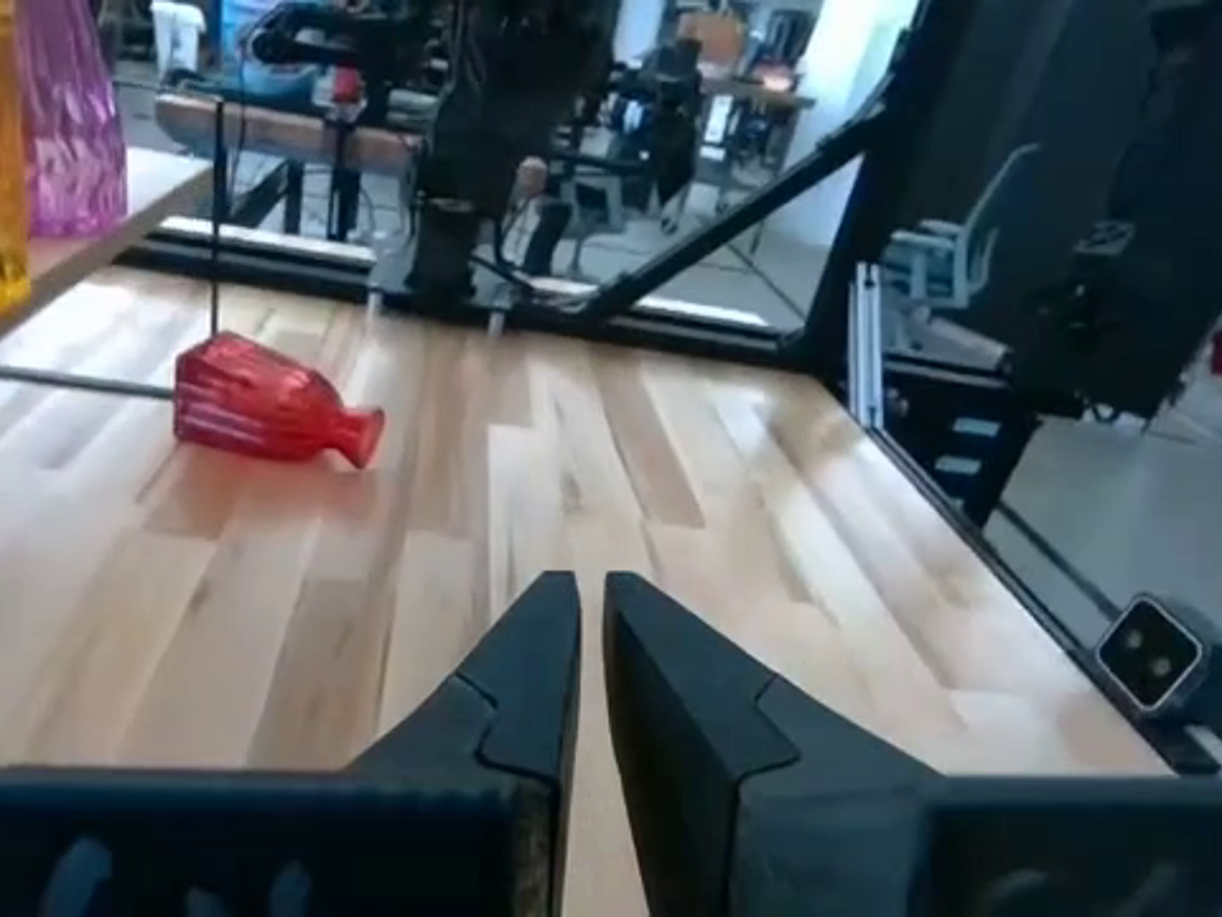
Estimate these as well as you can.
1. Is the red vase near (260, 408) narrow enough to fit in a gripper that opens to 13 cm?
Yes
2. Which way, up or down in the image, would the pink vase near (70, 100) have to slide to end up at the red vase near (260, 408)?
down
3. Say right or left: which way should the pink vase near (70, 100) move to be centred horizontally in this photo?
right
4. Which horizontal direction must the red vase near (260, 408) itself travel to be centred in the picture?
right
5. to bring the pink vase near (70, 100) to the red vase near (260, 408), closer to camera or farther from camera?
farther
